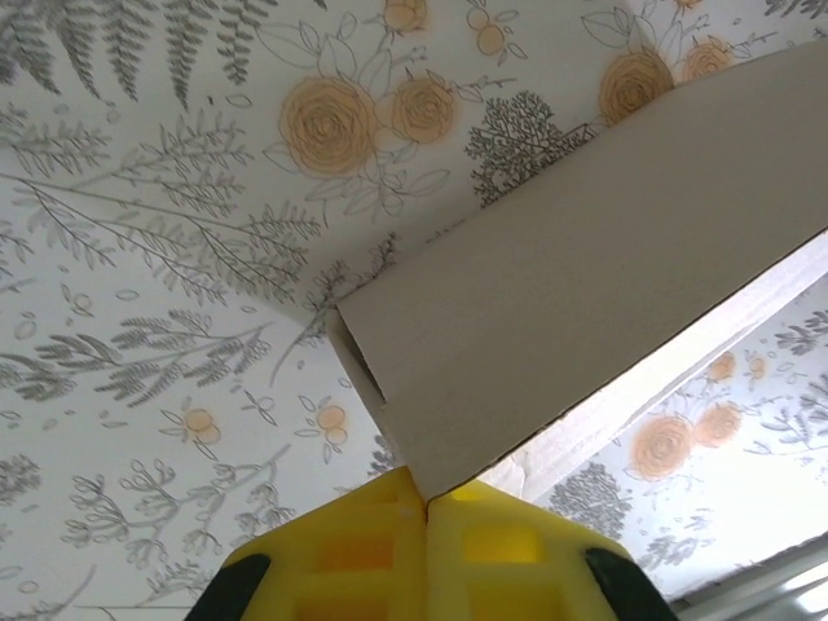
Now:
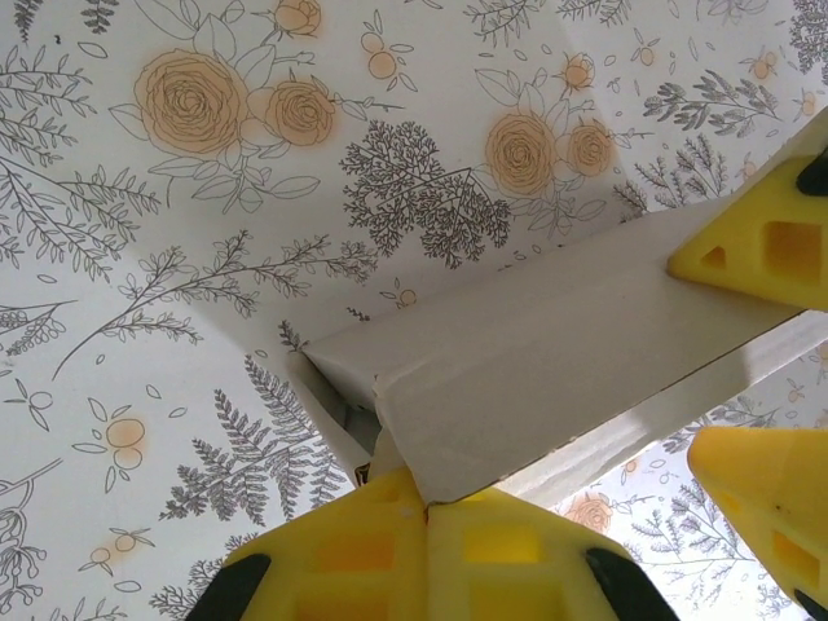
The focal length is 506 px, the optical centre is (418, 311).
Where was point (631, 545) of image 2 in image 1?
[761, 442]
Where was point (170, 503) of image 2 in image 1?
[373, 464]
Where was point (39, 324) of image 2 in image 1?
[251, 346]
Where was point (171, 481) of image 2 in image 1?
[371, 448]
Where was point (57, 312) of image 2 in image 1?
[262, 334]
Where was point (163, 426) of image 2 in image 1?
[358, 408]
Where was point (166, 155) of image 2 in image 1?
[316, 182]
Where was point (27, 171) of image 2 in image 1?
[214, 224]
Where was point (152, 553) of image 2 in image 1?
hidden
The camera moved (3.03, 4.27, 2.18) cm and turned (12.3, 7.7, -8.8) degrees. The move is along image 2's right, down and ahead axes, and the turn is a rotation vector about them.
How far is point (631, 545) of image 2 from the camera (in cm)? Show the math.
In image 1: (761, 442)
Lens distortion: small
Corrected for the turn = (761, 442) rotated by (-12.3, -7.7, 8.8) degrees = (663, 599)
Parallax in y = 599 - 545 = 54 px
Pixels from centre = 599 - 311 = 288 px
Depth = (focal length × move down - pixels from centre × move ahead) / parallax = (506 × 4.27 - 288 × 2.18) / 54 = (2160.62 - 627.84) / 54 = 1532.78 / 54 = 28.4 cm
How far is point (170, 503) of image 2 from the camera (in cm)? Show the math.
In image 1: (373, 464)
Lens distortion: small
Corrected for the turn = (373, 464) rotated by (-12.3, -7.7, 8.8) degrees = (260, 583)
Parallax in x = 260 - 170 = 90 px
Pixels from centre = 260 - 418 = -158 px
Depth = (focal length × move right - pixels from centre × move ahead) / parallax = (506 × 3.03 - (-158) × 2.18) / 90 = (1533.18 - (-344.44)) / 90 = 1877.62 / 90 = 20.9 cm
